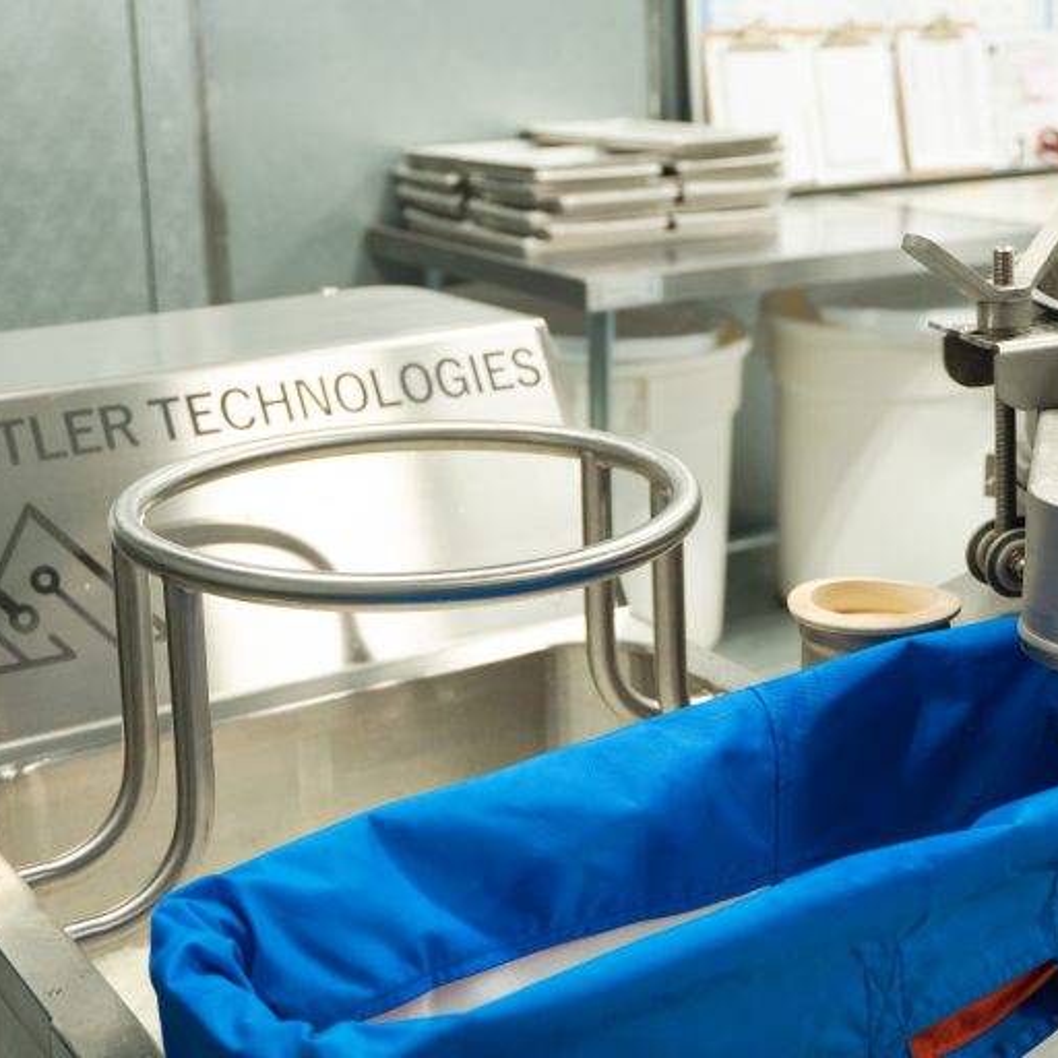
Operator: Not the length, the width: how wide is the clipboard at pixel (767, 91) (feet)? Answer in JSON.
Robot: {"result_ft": 0.7}
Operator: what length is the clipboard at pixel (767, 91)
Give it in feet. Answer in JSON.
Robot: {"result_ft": 1.0}
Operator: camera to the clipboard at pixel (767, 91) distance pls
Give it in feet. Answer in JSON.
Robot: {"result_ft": 16.2}
